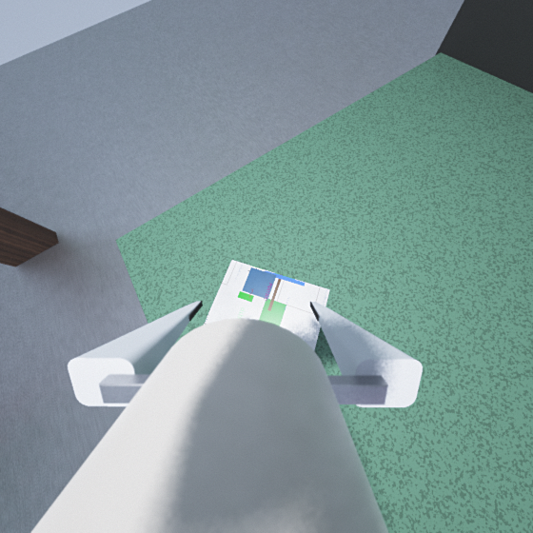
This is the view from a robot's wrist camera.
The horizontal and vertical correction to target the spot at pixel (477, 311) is 37.7 centimeters right and 8.0 centimeters down.
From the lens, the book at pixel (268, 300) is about 36.0 centimeters away.
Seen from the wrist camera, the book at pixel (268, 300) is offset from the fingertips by 1.3 centimeters right.
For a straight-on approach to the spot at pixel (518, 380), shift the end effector 39.8 centimeters right and 16.6 centimeters down.
